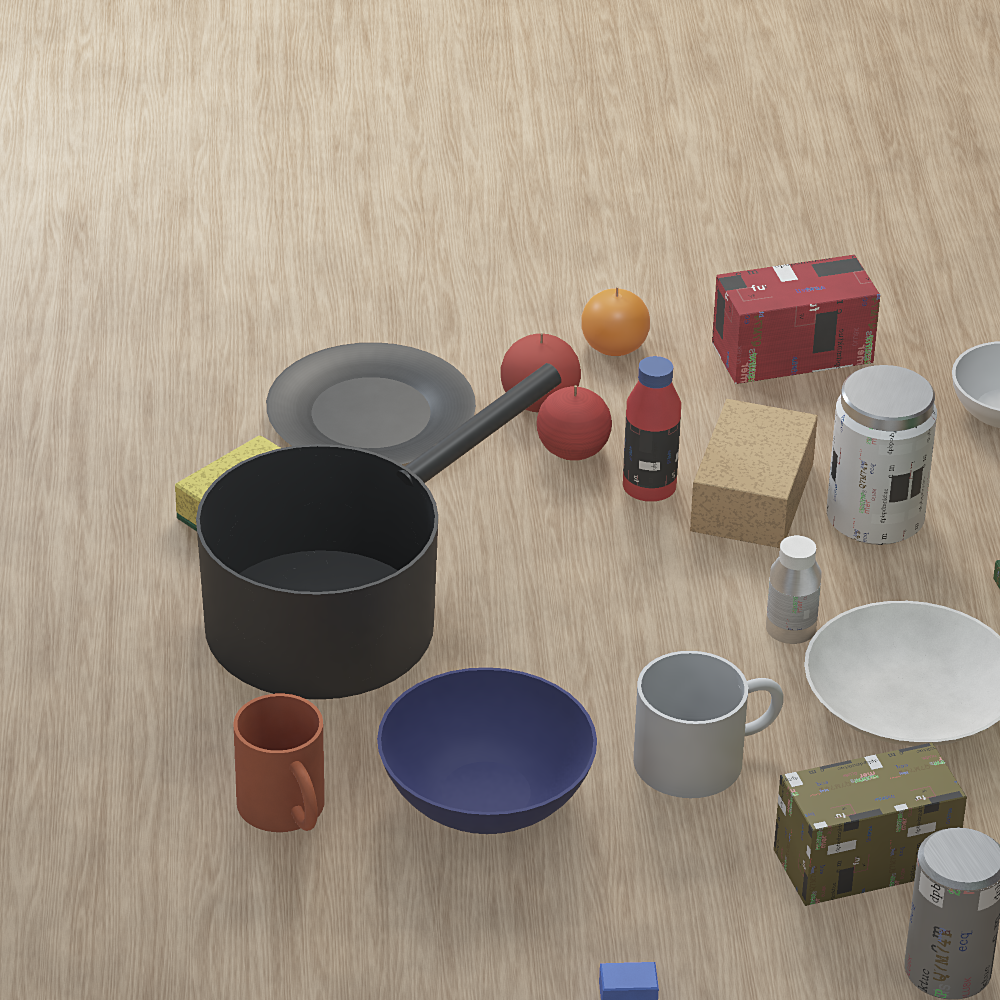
The depth of the mug at pixel [279, 763] is 2.7 m.
The camera is separated from the pot at pixel [331, 546] by 3.0 m.
Of the spot at [747, 911] and the spot at [328, 307], the lower depth value goes to the spot at [747, 911].
The jar at pixel [881, 455] has a depth from the camera of 3.0 m.
The estimated depth of the spot at [937, 712] from the camera is 2.9 m.
The pot at pixel [331, 546] and the jar at pixel [881, 455] are 0.5 m apart.
